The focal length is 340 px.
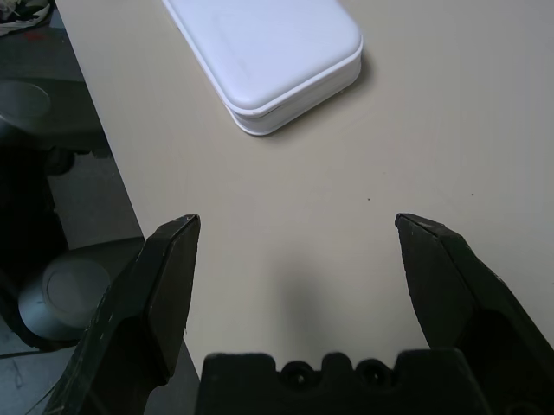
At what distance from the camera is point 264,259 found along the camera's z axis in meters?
0.192

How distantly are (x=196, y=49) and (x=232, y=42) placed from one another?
2.4 centimetres

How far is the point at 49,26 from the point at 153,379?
1586 mm

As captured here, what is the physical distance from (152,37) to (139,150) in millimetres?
87

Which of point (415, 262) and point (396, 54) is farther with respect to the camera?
point (396, 54)

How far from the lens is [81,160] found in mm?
1114

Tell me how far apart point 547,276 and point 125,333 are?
0.190m

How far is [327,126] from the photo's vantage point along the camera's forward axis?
0.205 m

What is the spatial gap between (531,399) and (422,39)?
0.204m

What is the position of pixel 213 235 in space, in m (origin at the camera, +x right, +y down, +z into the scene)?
(-0.035, 0.017, 0.201)

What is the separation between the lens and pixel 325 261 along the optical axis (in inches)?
7.34

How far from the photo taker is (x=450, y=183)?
18.3 centimetres

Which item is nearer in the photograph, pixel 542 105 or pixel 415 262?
pixel 415 262

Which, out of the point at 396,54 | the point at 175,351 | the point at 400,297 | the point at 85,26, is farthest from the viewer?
the point at 85,26

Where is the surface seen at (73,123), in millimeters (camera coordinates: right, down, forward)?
(-251, -105, 425)

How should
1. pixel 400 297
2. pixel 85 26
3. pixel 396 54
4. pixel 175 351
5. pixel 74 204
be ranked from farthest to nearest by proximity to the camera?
pixel 74 204 > pixel 85 26 > pixel 396 54 > pixel 400 297 > pixel 175 351

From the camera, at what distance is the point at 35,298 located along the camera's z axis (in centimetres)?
32.3

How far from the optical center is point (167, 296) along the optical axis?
8.9 cm

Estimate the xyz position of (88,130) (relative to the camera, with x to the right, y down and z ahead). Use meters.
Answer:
(-0.240, -0.100, 0.441)

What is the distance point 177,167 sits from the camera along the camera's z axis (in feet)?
0.707

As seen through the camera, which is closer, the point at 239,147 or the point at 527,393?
the point at 527,393

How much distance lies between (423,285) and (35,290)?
360 mm

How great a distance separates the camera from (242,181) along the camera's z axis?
206 millimetres
